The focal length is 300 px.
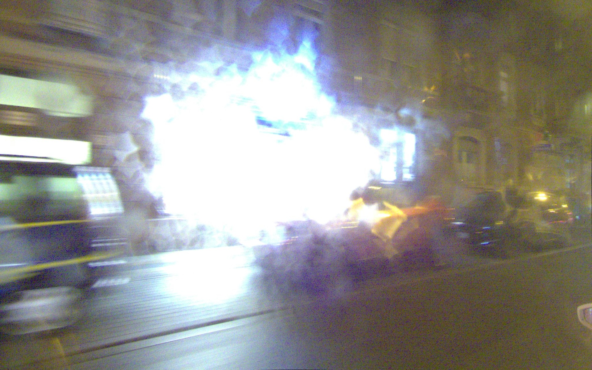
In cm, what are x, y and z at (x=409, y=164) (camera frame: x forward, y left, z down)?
(1151, -422, -82)

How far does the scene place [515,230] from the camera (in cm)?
694

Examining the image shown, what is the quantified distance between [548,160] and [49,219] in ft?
71.2

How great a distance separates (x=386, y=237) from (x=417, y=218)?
0.82 metres

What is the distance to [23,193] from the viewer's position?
9.55 ft

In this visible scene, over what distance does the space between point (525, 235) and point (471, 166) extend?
22.3 feet

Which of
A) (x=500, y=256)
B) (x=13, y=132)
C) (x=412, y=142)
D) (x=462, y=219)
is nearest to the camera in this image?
(x=13, y=132)

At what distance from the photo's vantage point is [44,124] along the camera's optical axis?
5.99m

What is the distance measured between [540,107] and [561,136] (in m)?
2.03

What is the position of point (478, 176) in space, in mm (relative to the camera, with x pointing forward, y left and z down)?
(13577, -8070, -449)

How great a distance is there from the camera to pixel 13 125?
225 inches

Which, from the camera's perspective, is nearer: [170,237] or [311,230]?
[311,230]

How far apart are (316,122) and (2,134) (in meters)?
6.96

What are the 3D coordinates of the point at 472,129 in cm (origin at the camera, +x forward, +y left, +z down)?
(1323, -759, -242)

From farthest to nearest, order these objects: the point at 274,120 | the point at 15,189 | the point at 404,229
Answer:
the point at 274,120 → the point at 404,229 → the point at 15,189

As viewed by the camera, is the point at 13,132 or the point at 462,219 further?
the point at 462,219

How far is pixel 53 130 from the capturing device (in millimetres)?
6042

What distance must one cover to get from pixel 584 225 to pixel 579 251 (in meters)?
6.62

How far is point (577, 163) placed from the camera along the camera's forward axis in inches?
740

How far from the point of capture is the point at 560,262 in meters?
6.25

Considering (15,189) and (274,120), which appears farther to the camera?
(274,120)

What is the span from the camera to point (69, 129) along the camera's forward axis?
6164mm

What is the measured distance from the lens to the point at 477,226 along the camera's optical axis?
6850mm
